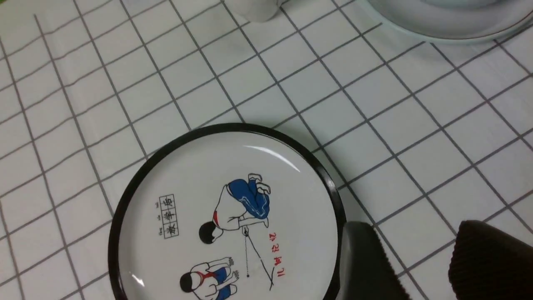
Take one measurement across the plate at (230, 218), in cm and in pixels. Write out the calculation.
Physical size: about 19.1 cm
Edges: (115, 211), (343, 211)
Size in pixels = 343 - 115 = 228 px
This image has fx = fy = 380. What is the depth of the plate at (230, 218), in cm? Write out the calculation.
Distance = focal length * physical size / size in pixels = 380 * 19.1 / 228 = 31.8 cm
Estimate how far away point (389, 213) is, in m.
0.310
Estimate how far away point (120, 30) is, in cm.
42.1
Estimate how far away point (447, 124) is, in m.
0.332
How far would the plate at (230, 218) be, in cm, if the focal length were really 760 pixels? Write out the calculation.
Distance = focal length * physical size / size in pixels = 760 * 19.1 / 228 = 63.7 cm
